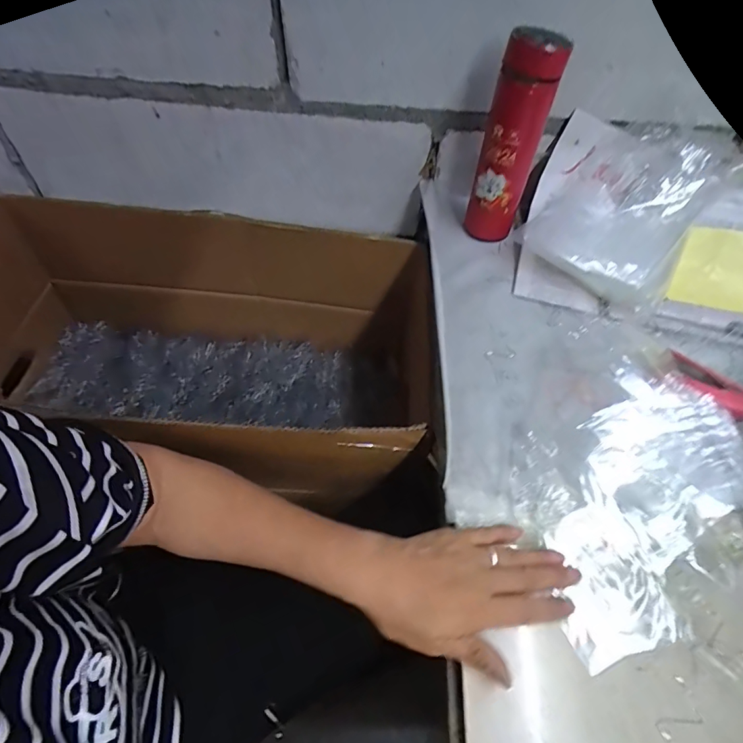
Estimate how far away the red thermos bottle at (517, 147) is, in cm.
54.2
